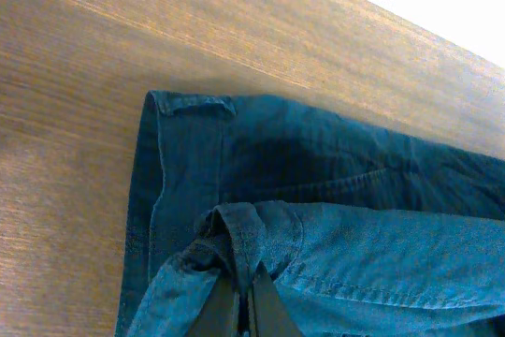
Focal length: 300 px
Taken left-right from the claw, the cloth at (448,265) is located 15 centimetres right.
